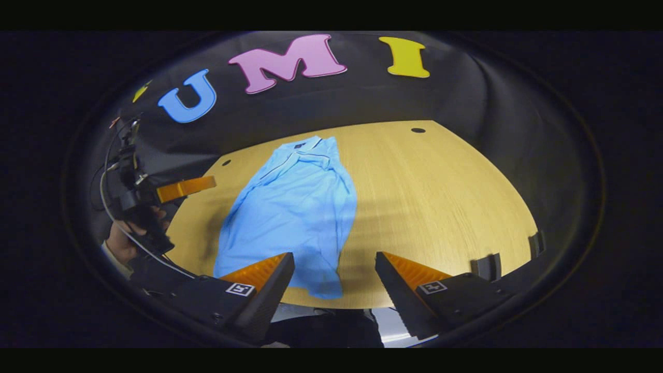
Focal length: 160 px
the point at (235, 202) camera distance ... 40.3cm
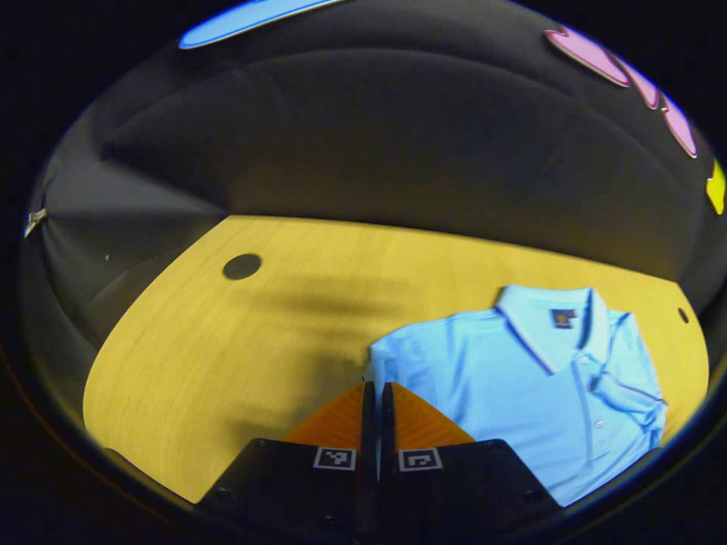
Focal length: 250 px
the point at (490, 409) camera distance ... 14.2cm
